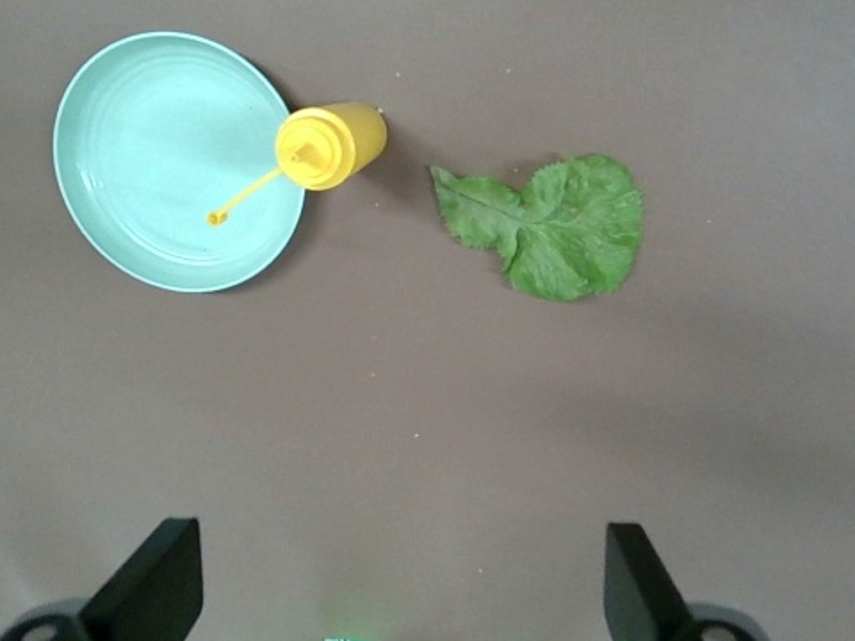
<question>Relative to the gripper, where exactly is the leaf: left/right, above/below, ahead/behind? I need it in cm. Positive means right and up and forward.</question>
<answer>[10.1, 5.9, 38.0]</answer>
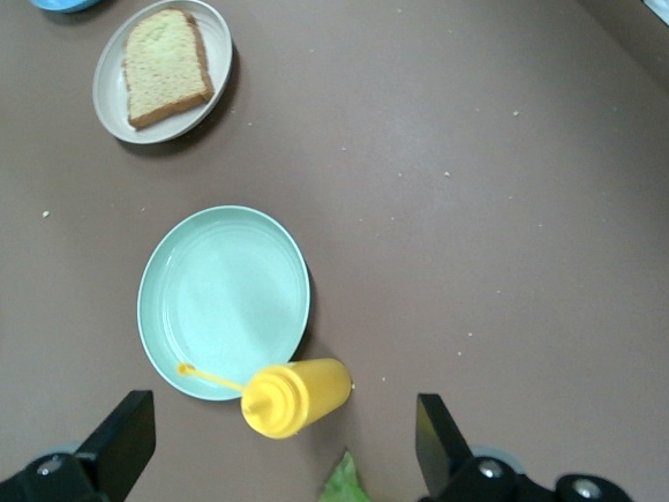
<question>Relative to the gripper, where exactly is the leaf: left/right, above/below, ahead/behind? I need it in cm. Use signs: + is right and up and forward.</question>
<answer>[3.4, -19.7, 21.2]</answer>
